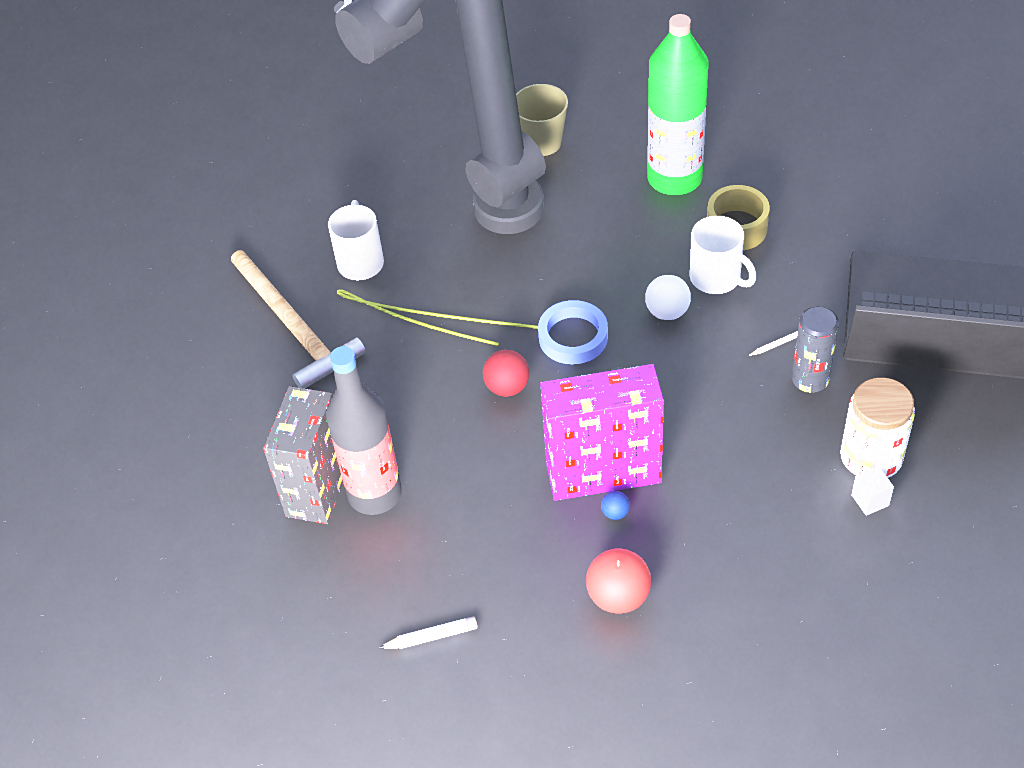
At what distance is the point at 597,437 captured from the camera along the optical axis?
1989mm

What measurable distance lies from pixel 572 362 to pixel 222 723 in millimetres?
713

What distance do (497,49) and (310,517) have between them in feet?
2.310

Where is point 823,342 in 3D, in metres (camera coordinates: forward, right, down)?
(2.082, 0.423, -0.056)

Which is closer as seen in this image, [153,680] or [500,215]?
[153,680]

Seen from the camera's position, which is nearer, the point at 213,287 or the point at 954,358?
the point at 954,358

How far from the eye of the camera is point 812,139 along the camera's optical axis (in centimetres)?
248.6

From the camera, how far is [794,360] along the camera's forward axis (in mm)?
2153

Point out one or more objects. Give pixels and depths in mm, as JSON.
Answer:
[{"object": "box", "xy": [603, 431], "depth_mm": 1981}, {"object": "jar", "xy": [878, 426], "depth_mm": 1984}]

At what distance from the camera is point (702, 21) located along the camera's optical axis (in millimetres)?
2680

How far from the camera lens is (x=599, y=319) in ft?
7.383

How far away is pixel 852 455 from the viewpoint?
6.748 feet

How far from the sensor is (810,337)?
6.820 ft

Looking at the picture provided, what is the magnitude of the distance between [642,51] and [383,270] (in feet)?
2.108

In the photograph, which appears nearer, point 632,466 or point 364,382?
point 632,466

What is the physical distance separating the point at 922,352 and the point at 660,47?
0.583 m

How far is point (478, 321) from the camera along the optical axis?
2.290 meters

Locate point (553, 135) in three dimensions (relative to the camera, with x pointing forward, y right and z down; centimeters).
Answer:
(246.2, 6.7, -39.9)
